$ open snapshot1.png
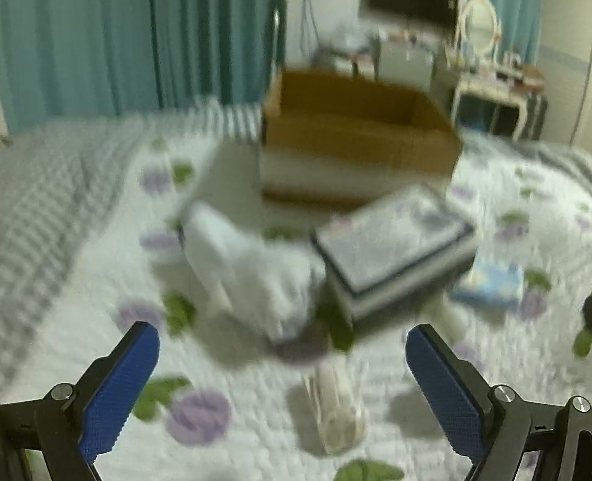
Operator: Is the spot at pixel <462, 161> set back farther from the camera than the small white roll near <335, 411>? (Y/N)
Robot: Y
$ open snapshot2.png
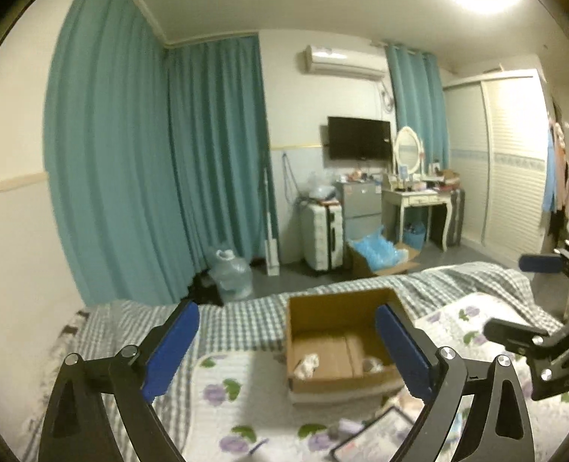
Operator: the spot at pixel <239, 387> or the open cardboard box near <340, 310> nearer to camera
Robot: spot at pixel <239, 387>
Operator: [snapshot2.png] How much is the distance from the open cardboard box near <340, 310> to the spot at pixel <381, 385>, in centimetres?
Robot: 19
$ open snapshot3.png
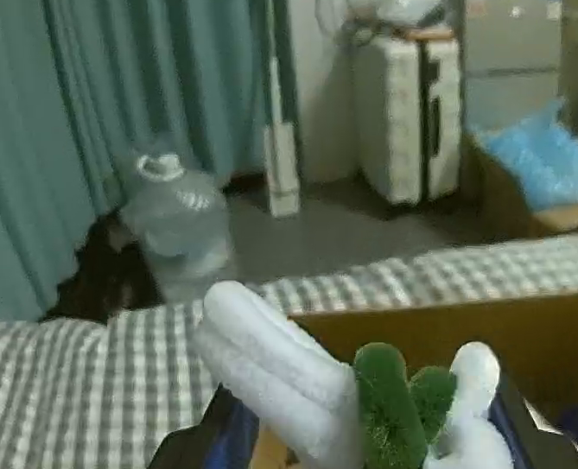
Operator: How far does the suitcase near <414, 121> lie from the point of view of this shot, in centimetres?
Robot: 170
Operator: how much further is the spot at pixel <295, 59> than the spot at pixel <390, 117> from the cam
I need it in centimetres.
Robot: 29
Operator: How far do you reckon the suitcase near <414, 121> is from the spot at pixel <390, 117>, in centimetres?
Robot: 8
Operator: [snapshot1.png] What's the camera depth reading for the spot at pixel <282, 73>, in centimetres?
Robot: 41
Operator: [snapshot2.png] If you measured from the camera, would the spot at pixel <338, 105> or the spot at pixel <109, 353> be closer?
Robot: spot at pixel <109, 353>
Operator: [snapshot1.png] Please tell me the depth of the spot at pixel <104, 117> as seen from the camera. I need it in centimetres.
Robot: 119
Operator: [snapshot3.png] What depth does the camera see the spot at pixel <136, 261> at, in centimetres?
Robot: 177
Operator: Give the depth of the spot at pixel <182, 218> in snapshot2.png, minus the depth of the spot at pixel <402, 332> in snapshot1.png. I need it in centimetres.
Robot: 181
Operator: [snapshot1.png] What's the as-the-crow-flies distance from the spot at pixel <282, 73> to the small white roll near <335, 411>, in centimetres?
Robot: 42
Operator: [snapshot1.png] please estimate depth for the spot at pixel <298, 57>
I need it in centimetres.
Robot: 195
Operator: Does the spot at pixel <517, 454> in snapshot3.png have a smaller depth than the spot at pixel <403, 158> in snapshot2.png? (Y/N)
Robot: Y
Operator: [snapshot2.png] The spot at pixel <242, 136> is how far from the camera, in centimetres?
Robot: 205
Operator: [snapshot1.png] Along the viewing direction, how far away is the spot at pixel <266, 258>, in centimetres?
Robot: 23
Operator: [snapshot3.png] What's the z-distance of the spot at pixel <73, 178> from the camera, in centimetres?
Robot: 192
